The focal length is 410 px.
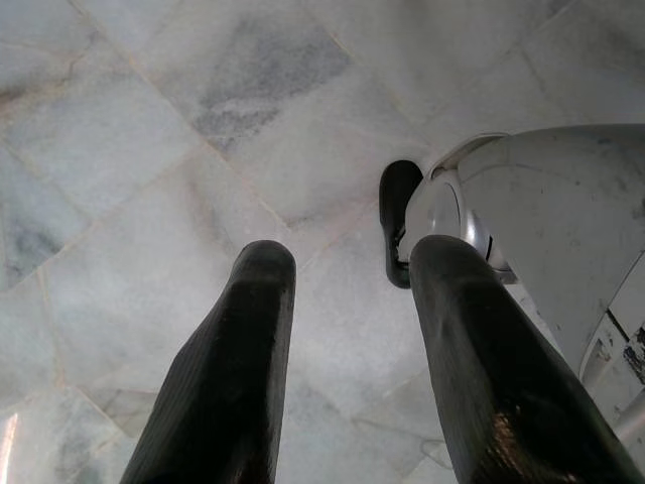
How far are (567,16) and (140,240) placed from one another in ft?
2.317

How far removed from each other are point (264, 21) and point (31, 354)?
0.639 meters

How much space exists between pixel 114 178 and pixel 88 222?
81 mm

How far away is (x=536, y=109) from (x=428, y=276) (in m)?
0.605

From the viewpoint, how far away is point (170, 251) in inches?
25.03

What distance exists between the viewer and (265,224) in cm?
62.4

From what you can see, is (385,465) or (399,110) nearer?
(399,110)

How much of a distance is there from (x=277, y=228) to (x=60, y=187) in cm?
34.2

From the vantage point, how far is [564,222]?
14.3cm

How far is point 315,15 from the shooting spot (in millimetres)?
587

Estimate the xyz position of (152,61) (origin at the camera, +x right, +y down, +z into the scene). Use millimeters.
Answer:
(-255, -264, 603)

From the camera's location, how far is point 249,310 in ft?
0.232

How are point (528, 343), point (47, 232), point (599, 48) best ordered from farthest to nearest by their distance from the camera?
point (47, 232), point (599, 48), point (528, 343)

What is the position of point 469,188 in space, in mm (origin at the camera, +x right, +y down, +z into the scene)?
(80, -29, 230)

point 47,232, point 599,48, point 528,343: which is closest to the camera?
point 528,343

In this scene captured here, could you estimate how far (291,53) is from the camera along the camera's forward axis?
594 mm

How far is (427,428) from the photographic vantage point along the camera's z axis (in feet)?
2.131

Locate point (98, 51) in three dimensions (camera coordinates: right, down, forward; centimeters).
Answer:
(-33.6, -27.8, 60.4)

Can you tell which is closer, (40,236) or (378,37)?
(378,37)

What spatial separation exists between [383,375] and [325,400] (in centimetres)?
10.1

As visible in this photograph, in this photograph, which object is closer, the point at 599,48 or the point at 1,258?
the point at 599,48

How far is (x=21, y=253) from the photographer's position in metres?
0.646

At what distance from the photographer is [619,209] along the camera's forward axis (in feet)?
0.399
